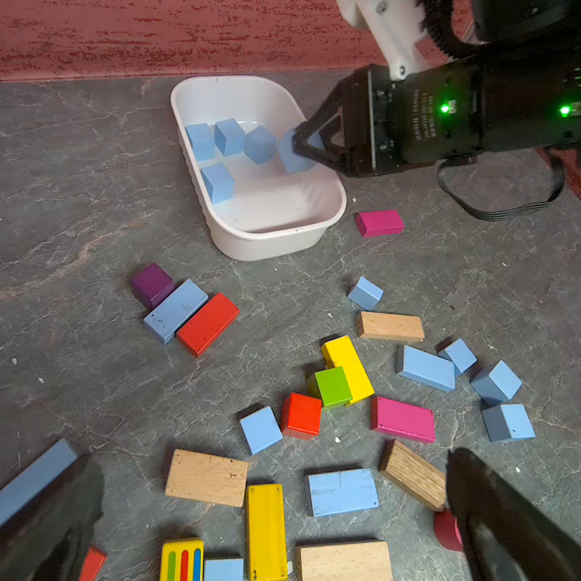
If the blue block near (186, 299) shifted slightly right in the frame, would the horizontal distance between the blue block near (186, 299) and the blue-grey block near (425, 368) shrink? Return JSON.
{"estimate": "yes"}
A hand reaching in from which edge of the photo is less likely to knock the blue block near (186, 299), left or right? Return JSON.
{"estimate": "right"}
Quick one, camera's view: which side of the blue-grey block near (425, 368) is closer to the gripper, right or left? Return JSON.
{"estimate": "left"}
